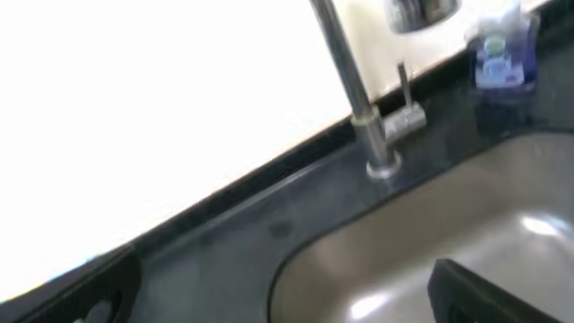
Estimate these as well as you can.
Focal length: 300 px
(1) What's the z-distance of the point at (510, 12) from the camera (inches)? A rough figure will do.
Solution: Approximately 14 in
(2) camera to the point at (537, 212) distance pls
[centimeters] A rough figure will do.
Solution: Approximately 43 cm
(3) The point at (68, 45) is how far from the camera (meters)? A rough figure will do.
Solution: Approximately 0.36 m
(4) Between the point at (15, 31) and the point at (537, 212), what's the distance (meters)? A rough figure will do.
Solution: Approximately 0.72 m
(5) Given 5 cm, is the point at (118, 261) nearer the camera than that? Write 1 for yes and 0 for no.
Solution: 0
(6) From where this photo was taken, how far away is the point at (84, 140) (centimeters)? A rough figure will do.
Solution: Approximately 42 cm
